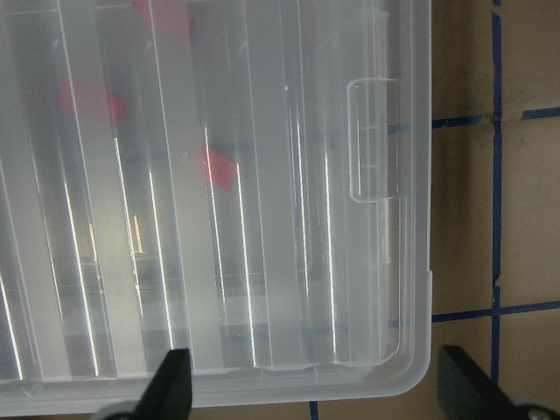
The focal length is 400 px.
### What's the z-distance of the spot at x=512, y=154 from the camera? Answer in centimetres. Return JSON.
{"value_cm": 46.9}

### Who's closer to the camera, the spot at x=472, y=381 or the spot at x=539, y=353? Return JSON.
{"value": "spot at x=472, y=381"}

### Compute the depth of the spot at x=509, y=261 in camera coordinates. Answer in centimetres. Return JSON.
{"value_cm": 49.5}

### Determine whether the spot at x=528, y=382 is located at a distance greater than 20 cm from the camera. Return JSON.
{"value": true}

